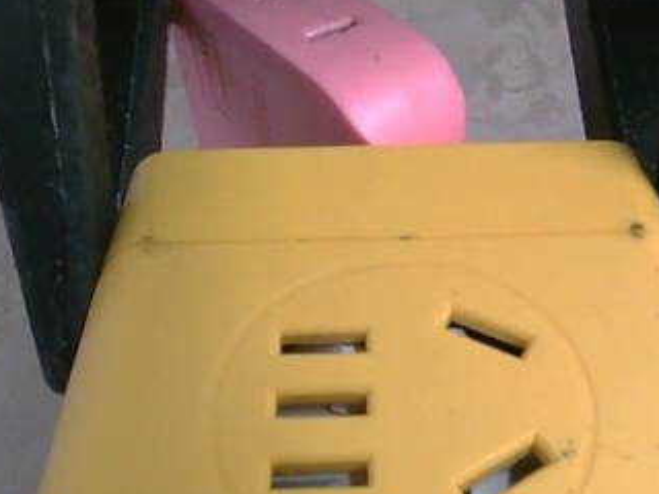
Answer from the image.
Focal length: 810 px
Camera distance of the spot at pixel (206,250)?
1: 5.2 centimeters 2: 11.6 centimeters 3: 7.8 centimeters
3: 7.8 centimeters
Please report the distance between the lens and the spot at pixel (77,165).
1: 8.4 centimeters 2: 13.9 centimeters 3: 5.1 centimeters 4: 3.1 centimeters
1: 8.4 centimeters
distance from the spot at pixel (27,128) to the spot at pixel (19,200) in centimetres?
0.8 centimeters.
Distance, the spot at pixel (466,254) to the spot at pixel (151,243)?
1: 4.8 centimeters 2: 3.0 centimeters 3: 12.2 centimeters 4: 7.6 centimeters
2: 3.0 centimeters
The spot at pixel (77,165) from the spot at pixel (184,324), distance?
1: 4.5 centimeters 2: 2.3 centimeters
2: 2.3 centimeters
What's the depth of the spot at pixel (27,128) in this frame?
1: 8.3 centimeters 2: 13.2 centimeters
1: 8.3 centimeters
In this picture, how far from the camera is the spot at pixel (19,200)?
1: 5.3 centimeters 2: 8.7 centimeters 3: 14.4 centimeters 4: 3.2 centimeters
2: 8.7 centimeters
